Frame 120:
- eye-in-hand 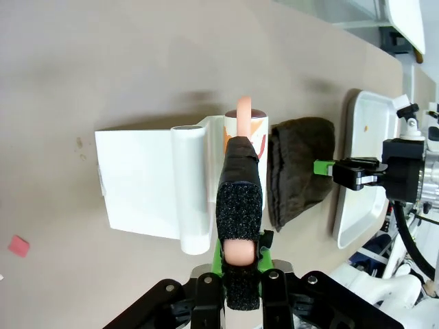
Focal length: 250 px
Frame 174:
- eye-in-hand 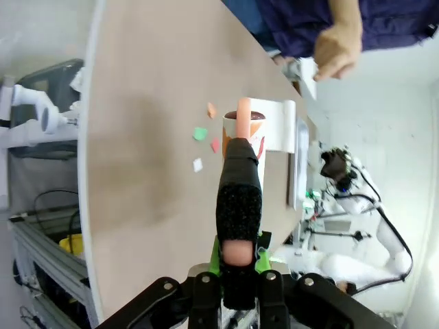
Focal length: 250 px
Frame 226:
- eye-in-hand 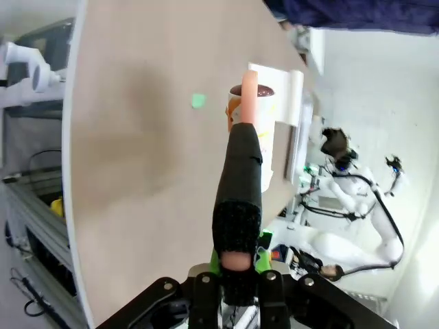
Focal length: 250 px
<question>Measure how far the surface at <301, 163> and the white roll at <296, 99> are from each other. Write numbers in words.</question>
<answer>twenty-eight inches</answer>
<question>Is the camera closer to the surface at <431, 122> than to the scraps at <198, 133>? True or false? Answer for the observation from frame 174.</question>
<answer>false</answer>
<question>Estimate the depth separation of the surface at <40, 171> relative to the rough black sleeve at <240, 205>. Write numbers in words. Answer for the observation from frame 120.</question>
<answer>four inches</answer>
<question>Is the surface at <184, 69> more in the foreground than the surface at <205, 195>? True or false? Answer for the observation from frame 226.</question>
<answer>true</answer>
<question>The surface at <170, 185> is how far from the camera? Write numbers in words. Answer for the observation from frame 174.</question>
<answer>twelve inches</answer>
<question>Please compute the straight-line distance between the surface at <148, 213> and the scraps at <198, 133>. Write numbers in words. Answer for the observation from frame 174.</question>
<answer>five inches</answer>
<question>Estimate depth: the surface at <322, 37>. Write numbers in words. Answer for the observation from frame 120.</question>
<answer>fourteen inches</answer>
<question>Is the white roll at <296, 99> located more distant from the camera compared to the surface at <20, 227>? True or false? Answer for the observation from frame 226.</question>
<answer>false</answer>
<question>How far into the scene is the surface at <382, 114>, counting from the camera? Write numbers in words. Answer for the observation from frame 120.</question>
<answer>twenty-two inches</answer>
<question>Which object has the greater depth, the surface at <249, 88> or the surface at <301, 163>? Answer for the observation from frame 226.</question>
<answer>the surface at <301, 163></answer>
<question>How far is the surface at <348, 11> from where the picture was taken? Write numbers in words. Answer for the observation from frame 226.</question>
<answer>twenty-two inches</answer>
